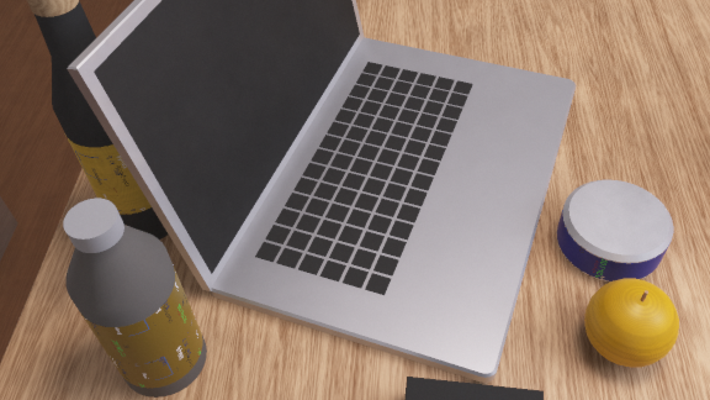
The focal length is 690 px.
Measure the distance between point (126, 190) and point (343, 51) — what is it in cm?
27.4

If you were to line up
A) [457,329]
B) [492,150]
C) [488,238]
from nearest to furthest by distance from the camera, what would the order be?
[457,329] < [488,238] < [492,150]

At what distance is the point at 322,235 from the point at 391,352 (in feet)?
0.387

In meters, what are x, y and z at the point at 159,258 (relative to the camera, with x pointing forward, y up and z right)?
(0.427, -0.036, -0.120)

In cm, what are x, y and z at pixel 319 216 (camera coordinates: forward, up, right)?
(58.6, -1.4, -3.0)

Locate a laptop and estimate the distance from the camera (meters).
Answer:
(326, 146), 0.639 meters

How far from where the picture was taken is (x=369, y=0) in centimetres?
81.2

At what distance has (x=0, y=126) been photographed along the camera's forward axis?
212.1 cm

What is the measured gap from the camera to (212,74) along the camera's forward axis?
511 millimetres

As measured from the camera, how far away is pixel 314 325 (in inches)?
20.50

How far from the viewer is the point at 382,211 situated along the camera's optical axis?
585 millimetres

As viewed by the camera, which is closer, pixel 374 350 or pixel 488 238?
pixel 374 350

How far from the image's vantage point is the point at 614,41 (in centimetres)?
74.5

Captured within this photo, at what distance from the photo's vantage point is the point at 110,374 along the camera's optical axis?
20.08 inches

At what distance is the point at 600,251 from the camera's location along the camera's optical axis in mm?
523

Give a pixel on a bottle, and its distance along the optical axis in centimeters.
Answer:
(132, 300), 41.1 centimeters

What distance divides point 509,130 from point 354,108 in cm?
14.9

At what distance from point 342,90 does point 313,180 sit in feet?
0.405

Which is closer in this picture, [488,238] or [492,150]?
[488,238]

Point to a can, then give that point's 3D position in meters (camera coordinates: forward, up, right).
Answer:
(614, 230), at (0.534, -0.023, 0.202)
